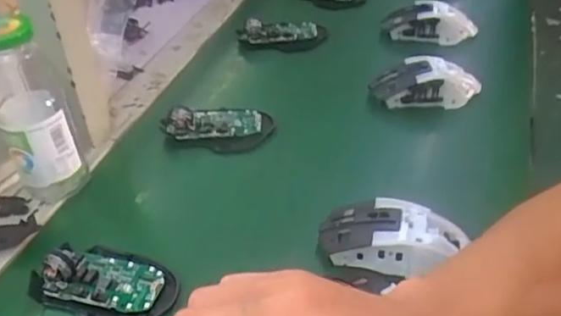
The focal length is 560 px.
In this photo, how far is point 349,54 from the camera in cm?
70.0

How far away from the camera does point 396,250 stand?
42.3 cm

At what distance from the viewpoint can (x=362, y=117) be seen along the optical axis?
0.612m

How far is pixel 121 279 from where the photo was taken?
0.428 m

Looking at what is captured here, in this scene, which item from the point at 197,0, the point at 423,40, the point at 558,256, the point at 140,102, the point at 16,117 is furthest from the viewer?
the point at 197,0

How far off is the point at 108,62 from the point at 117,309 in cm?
31.0

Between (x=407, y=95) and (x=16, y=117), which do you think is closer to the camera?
(x=16, y=117)

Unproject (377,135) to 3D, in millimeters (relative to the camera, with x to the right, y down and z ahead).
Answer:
(104, -24, 618)

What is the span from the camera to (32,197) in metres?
0.509

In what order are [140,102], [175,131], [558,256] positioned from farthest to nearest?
[140,102] → [175,131] → [558,256]

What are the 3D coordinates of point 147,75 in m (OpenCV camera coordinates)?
(-0.163, -0.100, 0.680)

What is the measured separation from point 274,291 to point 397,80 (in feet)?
1.365

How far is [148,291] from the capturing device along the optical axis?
41.7cm

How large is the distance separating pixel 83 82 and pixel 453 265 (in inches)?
15.52

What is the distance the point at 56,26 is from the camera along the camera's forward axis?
1.561 feet

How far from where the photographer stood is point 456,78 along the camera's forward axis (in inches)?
24.19

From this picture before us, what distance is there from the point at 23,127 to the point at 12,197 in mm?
89

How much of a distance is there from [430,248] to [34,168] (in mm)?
333

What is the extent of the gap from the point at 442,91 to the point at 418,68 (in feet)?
0.116

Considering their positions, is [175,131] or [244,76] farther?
[244,76]

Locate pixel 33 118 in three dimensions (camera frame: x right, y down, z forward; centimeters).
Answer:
(-21.8, -3.5, 48.7)

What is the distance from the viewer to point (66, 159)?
0.486 m

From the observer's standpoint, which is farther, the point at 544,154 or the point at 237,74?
the point at 237,74
